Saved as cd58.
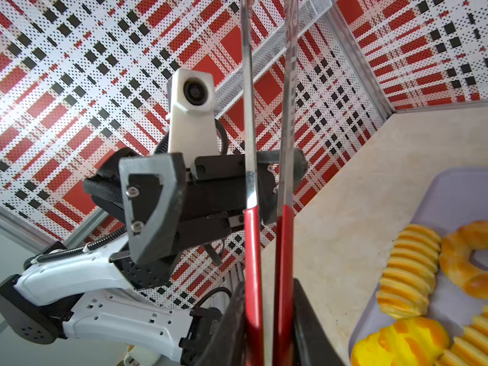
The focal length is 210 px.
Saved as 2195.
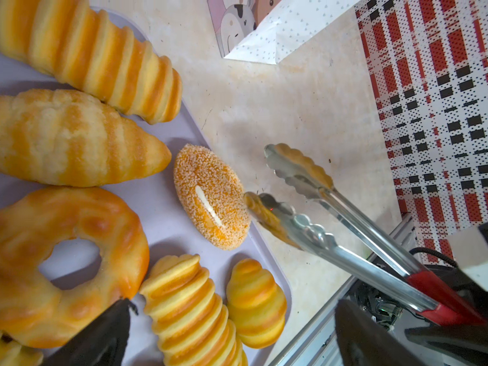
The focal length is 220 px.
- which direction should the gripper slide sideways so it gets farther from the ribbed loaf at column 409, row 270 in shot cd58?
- Left.
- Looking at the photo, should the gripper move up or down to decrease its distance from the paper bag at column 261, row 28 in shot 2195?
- Up.
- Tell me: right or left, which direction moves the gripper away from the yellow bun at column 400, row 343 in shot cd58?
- Left.
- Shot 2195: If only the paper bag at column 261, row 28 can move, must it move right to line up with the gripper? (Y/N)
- N.
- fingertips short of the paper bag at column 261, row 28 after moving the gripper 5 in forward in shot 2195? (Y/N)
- Y.
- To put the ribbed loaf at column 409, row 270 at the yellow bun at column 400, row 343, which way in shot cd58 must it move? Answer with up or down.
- Down.
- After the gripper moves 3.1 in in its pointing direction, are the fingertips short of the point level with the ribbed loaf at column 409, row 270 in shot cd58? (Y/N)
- Y.
